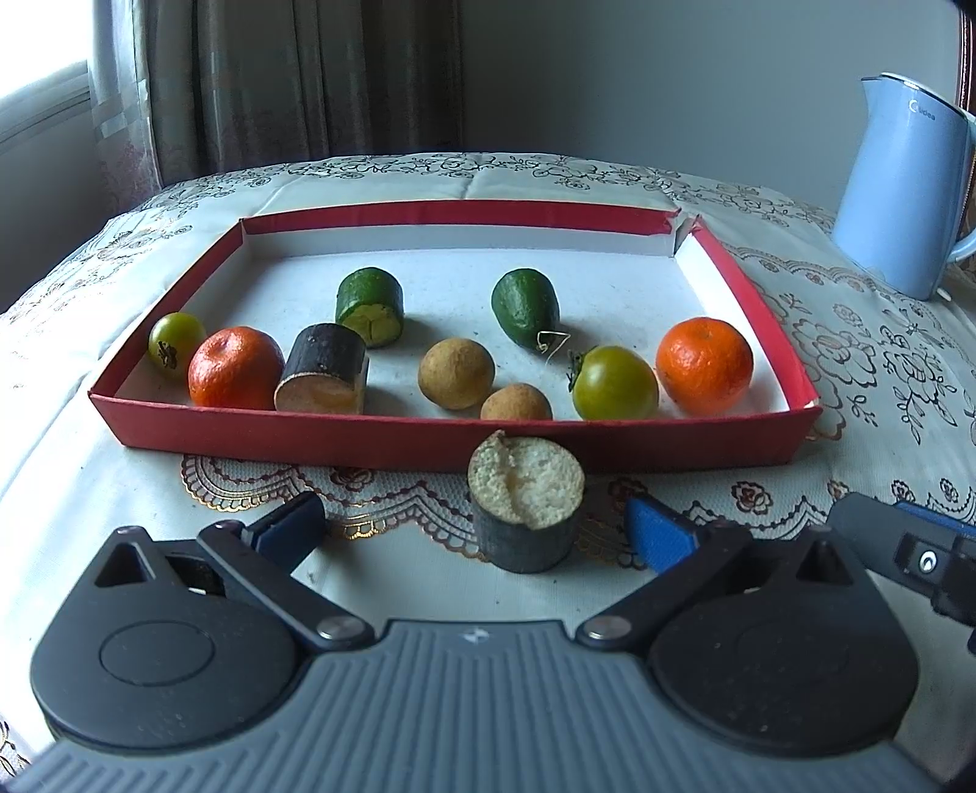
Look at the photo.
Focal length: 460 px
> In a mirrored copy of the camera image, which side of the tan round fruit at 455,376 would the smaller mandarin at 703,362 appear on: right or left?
left
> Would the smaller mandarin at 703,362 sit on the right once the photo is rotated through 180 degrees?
no
